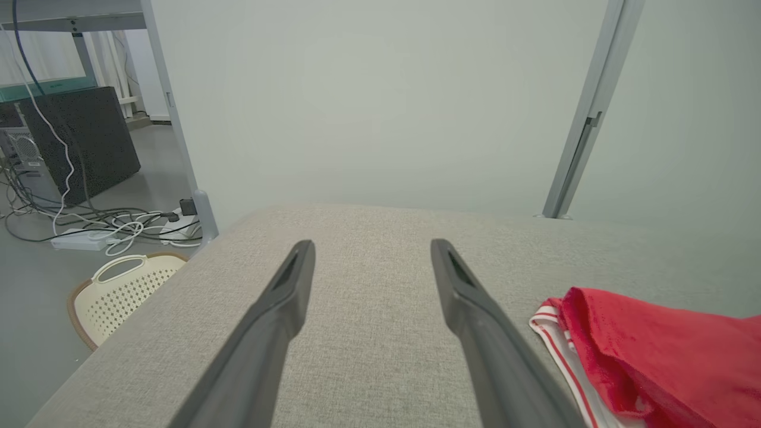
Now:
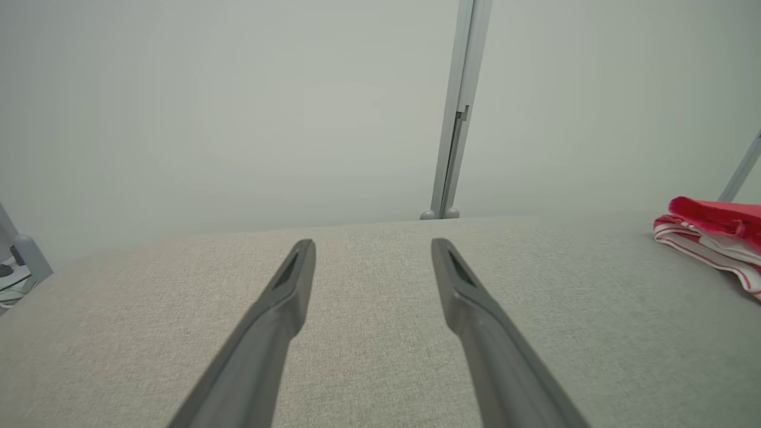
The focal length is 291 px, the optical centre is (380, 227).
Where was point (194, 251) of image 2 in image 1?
[352, 213]
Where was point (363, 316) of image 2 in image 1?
[504, 278]
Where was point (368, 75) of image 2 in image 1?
[502, 78]
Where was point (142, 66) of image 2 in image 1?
[314, 65]
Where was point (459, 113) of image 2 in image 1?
[589, 118]
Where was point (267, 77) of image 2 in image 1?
[411, 77]
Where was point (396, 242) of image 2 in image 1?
[524, 229]
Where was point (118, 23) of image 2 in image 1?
[303, 29]
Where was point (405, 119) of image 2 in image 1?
[531, 121]
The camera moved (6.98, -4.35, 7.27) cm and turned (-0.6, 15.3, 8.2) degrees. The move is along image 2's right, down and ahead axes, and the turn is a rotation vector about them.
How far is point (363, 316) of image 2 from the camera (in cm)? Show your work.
In image 1: (504, 278)
Lens distortion: small
With the camera's turn undone = (504, 278) rotated by (0.6, -15.3, -8.2) degrees = (425, 260)
Parallax in x = 425 − 363 = 62 px
Pixels from centre = 425 − 380 = 45 px
Depth = (focal length × move right − pixels from centre × move ahead) ÷ parallax = (291 × 6.98 − 45 × 7.27) ÷ 62 = (2031.18 − 327.15) ÷ 62 = 1704.03 ÷ 62 = 27.5 cm
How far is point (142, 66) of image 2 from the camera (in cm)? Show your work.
In image 1: (314, 65)
Lens distortion: too large to triangulate
Depth ≈ 50.9 cm
